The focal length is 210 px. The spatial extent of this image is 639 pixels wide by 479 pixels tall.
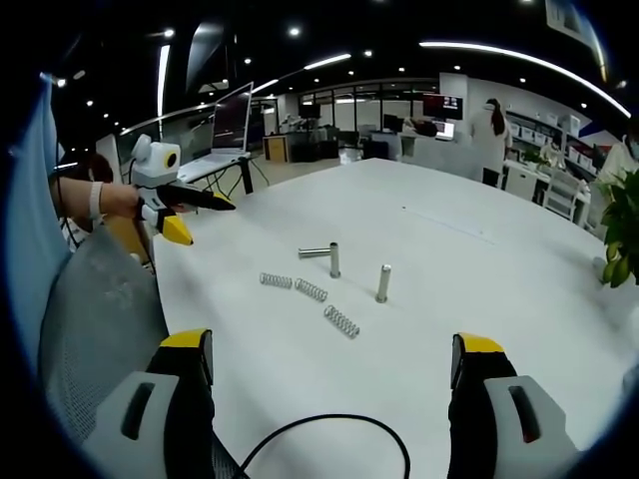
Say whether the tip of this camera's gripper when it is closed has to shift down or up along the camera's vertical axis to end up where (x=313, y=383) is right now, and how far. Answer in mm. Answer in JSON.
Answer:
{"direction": "down", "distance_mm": 83}

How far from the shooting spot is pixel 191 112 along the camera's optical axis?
415.8 centimetres

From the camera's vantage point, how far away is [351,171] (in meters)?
0.908

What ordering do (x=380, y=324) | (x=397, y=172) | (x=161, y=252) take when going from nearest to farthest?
(x=380, y=324) → (x=161, y=252) → (x=397, y=172)

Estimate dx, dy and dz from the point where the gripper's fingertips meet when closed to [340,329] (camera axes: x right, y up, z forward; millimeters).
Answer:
(11, -43, 118)

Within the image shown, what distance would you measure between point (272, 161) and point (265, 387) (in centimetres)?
552.8

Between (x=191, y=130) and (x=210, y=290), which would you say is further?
(x=191, y=130)

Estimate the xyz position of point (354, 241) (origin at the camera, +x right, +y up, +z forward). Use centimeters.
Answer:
(5.1, 0.3, 40.8)

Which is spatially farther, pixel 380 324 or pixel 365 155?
pixel 365 155

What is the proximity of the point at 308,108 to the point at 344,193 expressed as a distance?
481.8 centimetres

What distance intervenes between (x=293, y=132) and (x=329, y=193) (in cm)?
473.9

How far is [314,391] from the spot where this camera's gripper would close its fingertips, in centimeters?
10.3

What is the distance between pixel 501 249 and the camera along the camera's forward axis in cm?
35.5

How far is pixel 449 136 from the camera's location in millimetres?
2459

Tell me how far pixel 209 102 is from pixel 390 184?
6358mm

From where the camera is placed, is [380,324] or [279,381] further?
[380,324]

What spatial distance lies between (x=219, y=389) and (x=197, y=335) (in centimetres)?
15.4

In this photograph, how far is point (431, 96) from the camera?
7.551 ft

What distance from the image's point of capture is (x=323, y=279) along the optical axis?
0.322m

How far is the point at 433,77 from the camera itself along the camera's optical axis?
373.6 centimetres

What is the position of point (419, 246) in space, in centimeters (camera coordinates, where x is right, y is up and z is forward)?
(17.6, -0.7, 38.3)

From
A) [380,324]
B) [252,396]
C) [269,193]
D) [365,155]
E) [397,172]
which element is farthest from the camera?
[365,155]

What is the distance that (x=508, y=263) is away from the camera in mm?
314

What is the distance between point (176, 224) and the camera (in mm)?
192

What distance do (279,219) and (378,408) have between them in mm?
453

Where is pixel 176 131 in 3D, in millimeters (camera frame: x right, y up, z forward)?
(-4262, 3143, 4138)

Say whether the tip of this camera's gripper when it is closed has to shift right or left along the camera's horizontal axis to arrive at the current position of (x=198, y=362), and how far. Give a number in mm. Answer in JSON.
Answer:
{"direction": "left", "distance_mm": 57}
